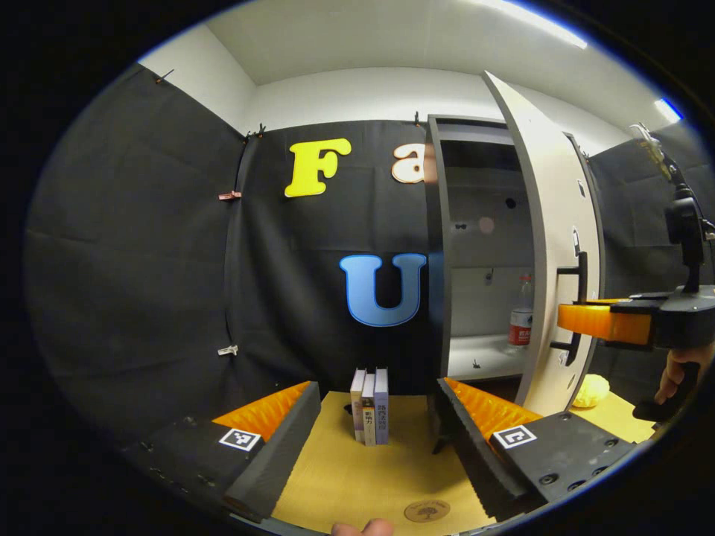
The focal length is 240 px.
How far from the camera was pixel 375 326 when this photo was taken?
0.85 meters

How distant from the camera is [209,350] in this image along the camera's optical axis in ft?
2.32

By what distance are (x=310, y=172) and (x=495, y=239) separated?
75.4 cm

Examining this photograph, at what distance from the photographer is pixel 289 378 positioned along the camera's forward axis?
905 millimetres

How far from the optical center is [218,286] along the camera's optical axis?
799 millimetres

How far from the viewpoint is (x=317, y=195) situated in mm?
894

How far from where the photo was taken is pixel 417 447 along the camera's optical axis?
49.3 centimetres

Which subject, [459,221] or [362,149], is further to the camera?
[362,149]

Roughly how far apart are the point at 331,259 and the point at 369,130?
0.67m

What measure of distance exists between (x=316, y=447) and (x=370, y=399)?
0.955 ft

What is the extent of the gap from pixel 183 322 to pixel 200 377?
23.6 centimetres

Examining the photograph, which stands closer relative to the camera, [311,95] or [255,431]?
[255,431]

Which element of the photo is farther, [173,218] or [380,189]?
[380,189]

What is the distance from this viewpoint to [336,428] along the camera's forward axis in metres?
0.62

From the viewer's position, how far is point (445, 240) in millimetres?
397

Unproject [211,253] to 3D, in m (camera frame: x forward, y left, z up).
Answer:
(0.769, 0.547, 0.062)

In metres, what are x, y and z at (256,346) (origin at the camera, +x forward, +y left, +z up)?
(0.895, 0.432, -0.373)
